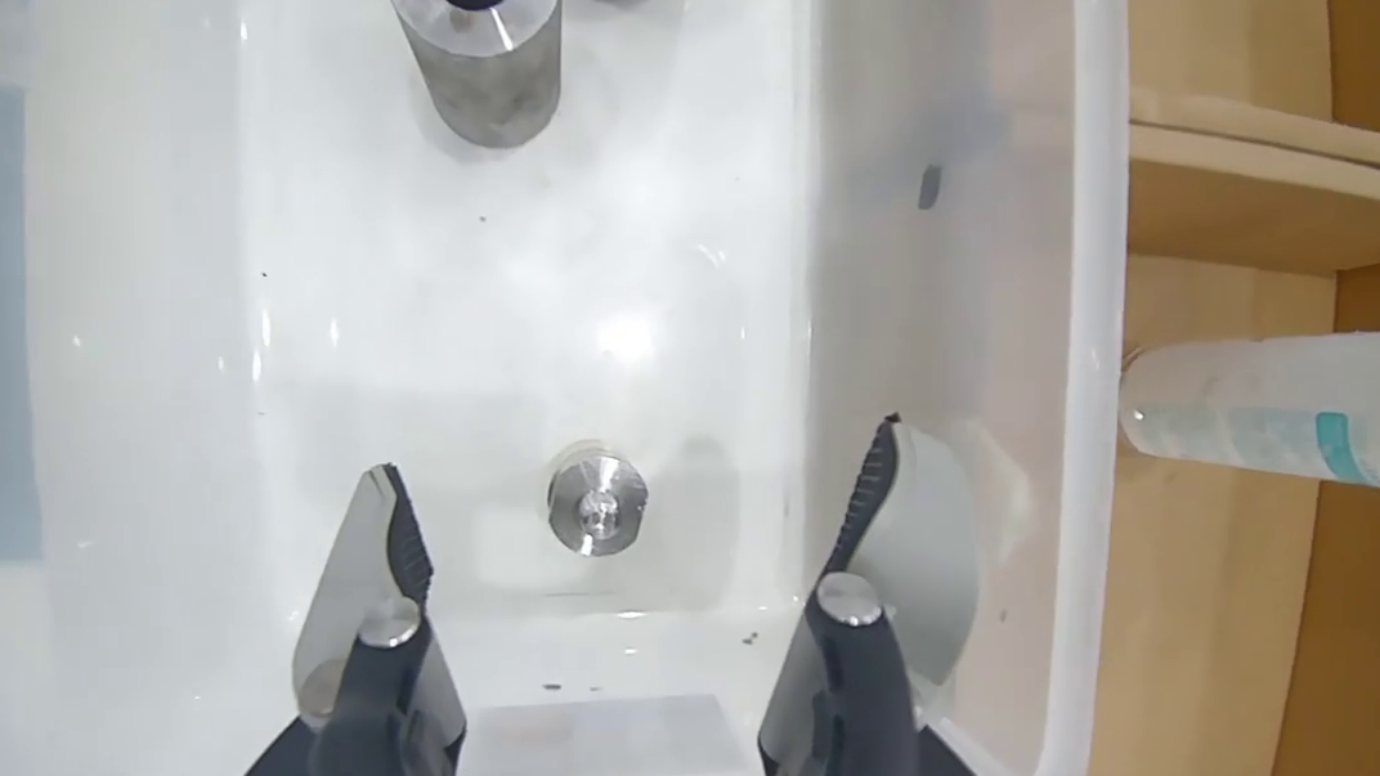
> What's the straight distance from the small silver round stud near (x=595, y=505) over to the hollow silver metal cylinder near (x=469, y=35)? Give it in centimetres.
11 centimetres
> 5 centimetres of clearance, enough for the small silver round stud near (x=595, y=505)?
yes
